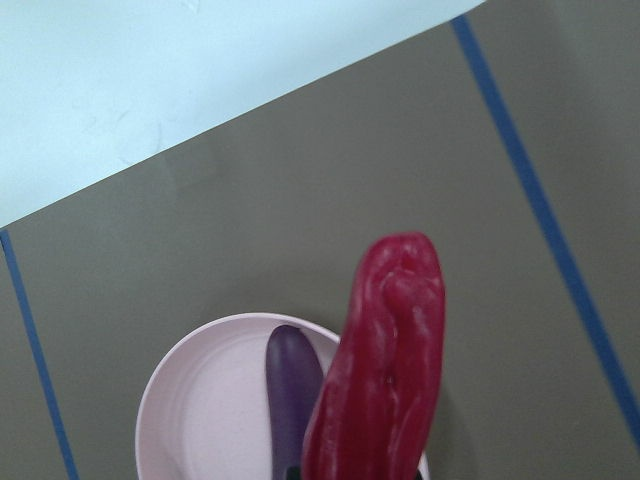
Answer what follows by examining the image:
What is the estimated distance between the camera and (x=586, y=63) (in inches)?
10.68

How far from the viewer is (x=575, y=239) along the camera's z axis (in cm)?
27.3

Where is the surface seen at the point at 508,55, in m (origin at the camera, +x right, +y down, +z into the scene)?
(0.115, -0.114, 0.283)

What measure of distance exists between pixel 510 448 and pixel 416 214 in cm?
15.5

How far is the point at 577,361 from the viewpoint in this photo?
0.897ft

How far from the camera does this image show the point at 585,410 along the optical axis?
0.894 ft

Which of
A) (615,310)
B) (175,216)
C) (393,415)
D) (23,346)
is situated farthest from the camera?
(23,346)

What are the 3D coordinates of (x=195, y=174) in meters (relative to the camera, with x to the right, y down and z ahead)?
(-0.092, -0.050, 0.343)

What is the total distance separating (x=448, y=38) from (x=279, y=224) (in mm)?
163

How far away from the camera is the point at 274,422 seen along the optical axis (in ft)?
0.946

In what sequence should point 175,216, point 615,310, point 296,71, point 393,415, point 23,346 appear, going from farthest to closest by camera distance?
point 23,346
point 175,216
point 296,71
point 615,310
point 393,415

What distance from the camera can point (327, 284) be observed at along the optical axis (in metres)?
0.314

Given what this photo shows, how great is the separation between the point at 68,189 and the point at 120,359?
145 mm

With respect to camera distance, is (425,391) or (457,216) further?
(457,216)

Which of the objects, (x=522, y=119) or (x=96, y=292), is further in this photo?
(x=96, y=292)

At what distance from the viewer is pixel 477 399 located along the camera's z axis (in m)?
0.289

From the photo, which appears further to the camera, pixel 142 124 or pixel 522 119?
pixel 142 124

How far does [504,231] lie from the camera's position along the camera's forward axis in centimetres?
28.4

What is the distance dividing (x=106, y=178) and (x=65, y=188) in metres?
0.044

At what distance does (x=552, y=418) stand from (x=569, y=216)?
12.1 centimetres

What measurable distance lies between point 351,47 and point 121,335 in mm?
275

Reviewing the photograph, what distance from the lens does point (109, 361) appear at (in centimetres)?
36.5

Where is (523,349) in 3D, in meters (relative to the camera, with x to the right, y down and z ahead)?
(0.124, 0.065, 0.282)
